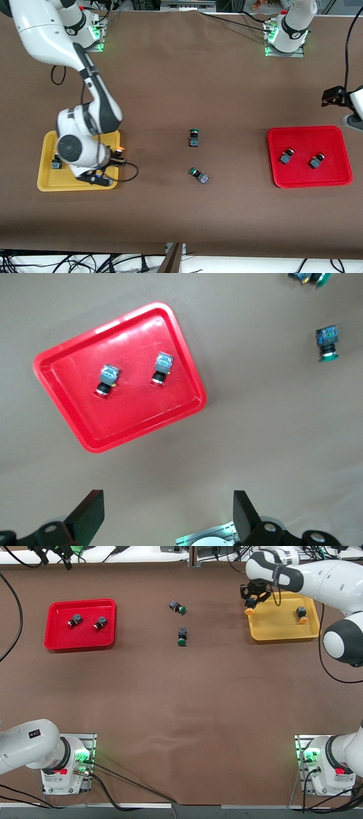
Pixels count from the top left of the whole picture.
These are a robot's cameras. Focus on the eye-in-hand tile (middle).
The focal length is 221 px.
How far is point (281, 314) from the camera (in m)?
0.509
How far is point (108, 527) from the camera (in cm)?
66.0
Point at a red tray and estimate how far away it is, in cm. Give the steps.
Pixel: (67, 381)
Edge pixels: (57, 409), (189, 350)
Span in the image = √((189 − 57)² + (409 − 350)²) = 145 px
Real span ≈ 33.2 cm
Distance from the camera = focal length × real span ÷ span in the image = 221 × 33.2 ÷ 145 = 50.6 cm
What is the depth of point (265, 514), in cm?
69.1
